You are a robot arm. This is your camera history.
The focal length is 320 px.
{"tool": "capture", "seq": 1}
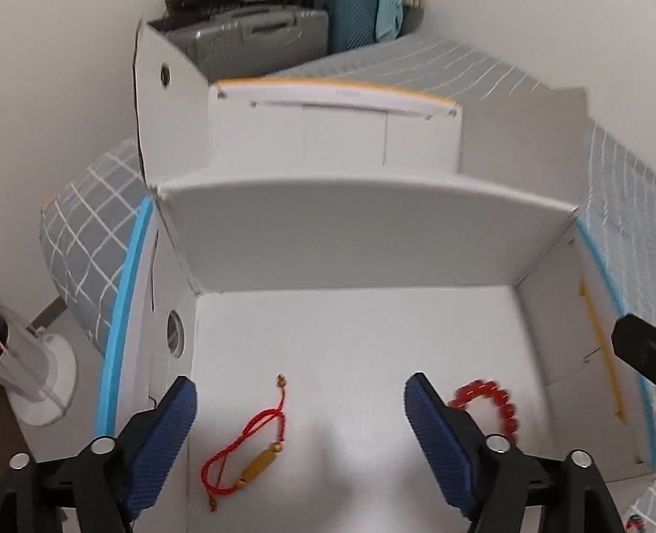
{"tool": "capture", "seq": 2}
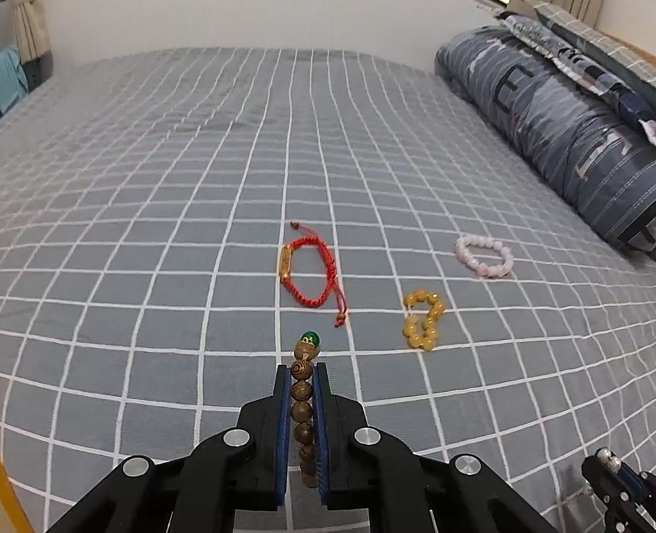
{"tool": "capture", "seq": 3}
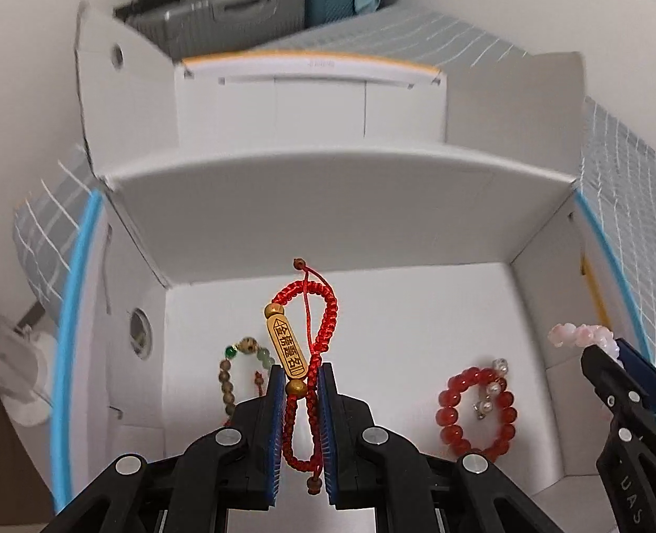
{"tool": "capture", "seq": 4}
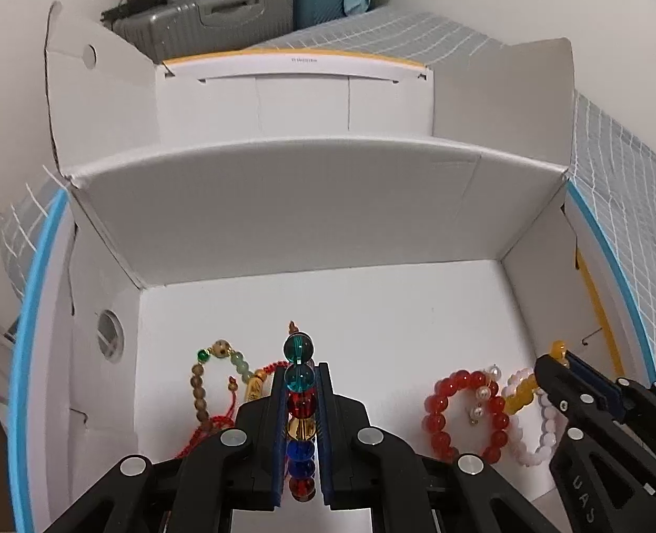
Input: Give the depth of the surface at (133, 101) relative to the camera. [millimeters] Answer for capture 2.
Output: Around 582mm.
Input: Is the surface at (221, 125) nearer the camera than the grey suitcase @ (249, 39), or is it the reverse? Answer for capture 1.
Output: The surface at (221, 125).
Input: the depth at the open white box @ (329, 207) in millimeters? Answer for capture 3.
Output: Around 200mm.
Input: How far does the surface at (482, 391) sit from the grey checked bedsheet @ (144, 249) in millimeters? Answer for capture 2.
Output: Around 299mm.
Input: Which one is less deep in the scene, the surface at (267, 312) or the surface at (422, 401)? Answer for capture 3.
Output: The surface at (267, 312).
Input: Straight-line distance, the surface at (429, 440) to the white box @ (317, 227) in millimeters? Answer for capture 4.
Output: Around 164mm.
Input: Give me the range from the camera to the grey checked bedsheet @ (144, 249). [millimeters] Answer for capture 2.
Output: Around 252mm.
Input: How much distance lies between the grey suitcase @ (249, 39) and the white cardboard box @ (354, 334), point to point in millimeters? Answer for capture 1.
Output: Around 685mm.
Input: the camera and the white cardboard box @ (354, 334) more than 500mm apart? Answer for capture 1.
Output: Nope.
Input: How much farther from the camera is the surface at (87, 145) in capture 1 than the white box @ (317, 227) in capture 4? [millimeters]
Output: 425mm.
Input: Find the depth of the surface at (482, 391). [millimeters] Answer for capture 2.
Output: Around 206mm.
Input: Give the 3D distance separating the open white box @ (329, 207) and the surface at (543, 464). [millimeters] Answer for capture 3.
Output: Around 276mm.
